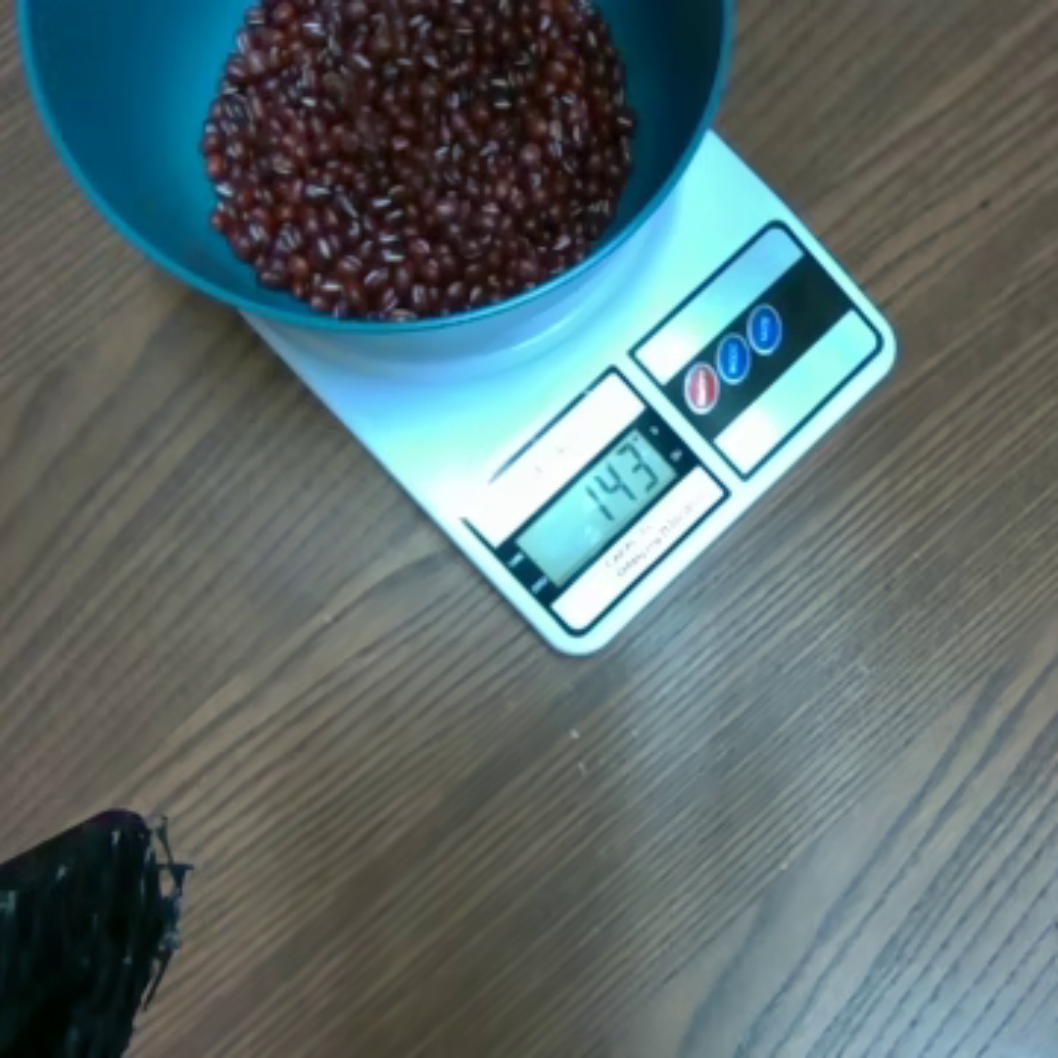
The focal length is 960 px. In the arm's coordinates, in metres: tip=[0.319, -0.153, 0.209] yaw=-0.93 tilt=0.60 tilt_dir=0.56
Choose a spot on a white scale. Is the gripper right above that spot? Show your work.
White scale: at (583, 424)
Where the gripper would land: (587, 728)
Offset right in the picture: about -0.004 m
Offset up in the picture: about 0.095 m
Picture right, in the arm's axes = (cos(yaw), sin(yaw)) = (cos(-0.93), sin(-0.93)) = (0.598, -0.802)
Picture up, in the arm's axes = (-sin(yaw), cos(yaw)) = (0.802, 0.598)
Move = offset right * picture right + offset up * picture up = -0.004 * (0.598, -0.802) + 0.095 * (0.802, 0.598) = (0.074, 0.060) m
Goal = tip + move = (0.319, -0.153) + (0.074, 0.060) = (0.393, -0.093) m
Length of the move = sqrt(0.074^2 + 0.060^2) = 0.095 m
Lined up (within 0.02 m)? 0.095 >= 0.02, so no
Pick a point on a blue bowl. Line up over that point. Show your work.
Blue bowl: at (127, 57)
Where the gripper would land: (587, 728)
Offset right in the picture: about -0.125 m
Offset up in the picture: about 0.177 m
Picture right, in the arm's axes = (cos(yaw), sin(yaw)) = (cos(-0.93), sin(-0.93)) = (0.598, -0.802)
Picture up, in the arm's axes = (-sin(yaw), cos(yaw)) = (0.802, 0.598)
Move = offset right * picture right + offset up * picture up = -0.125 * (0.598, -0.802) + 0.177 * (0.802, 0.598) = (0.067, 0.206) m
Goal = tip + move = (0.319, -0.153) + (0.067, 0.206) = (0.386, 0.053) m
Length of the move = sqrt(0.067^2 + 0.206^2) = 0.217 m
Lined up to begin with (within 0.02 m)? 0.217 >= 0.02, so no
